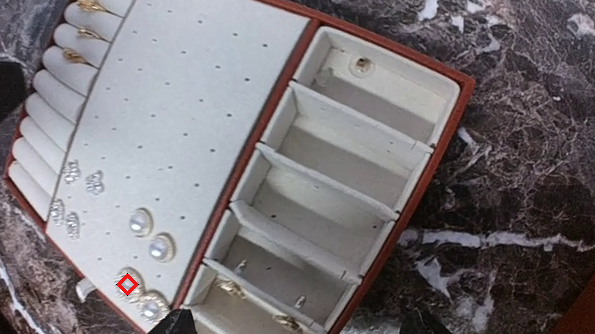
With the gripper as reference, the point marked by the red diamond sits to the left.
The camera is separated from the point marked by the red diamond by 12.7 centimeters.
